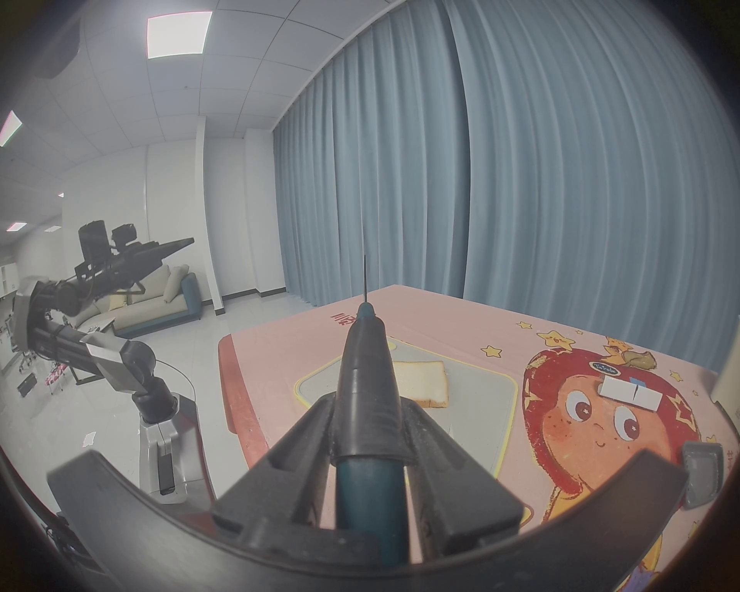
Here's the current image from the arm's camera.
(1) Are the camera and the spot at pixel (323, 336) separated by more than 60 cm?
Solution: No.
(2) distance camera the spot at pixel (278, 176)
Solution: 267.5 cm.
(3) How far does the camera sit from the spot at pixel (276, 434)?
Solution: 18.2 cm.
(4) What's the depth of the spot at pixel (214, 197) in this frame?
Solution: 249.5 cm.
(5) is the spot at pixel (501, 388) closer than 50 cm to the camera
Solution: Yes.
